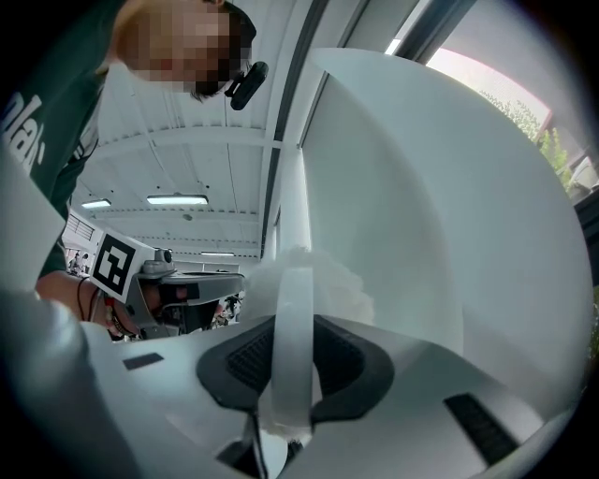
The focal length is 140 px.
### Distance of point column 335, row 201 from the lens? Measure in m. Just the number.
0.64

### I want to know how far point column 363, row 216 is from the camera. Measure in m. Just the number.
0.45

### Estimate the true distance between point column 285, row 170 and point column 233, row 208. Measure in m. Just the number.
1.88

### What's the range from the camera to point column 276, row 235? Measure in m. Just the number.
2.61

### From the camera, how far is point column 253, row 147? Measure in m. Just the number.
1.54

### depth of point column 233, row 208
Measure in m. Just the number.
2.66

### Please give distance of point column 363, row 216 from point column 330, row 216. Measure in m. Just the number.
0.25

### which one is more distant point column 330, row 216 or point column 285, row 170
point column 285, row 170

